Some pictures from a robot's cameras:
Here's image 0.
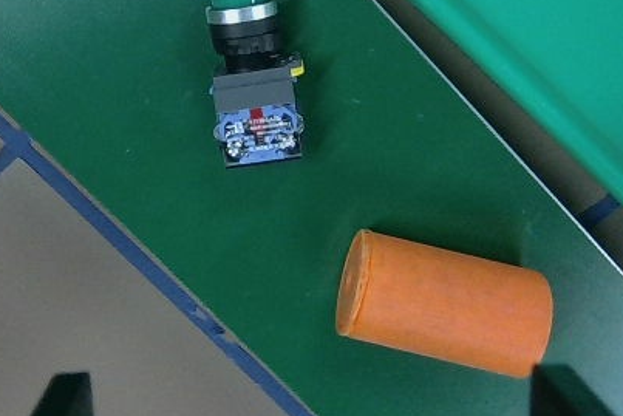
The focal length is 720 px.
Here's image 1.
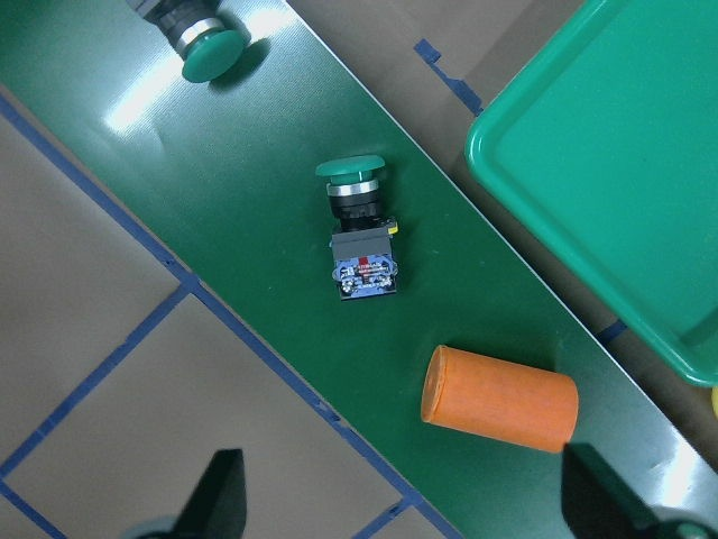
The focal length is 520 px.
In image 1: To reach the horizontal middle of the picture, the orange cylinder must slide left.
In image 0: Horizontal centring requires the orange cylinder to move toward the left.
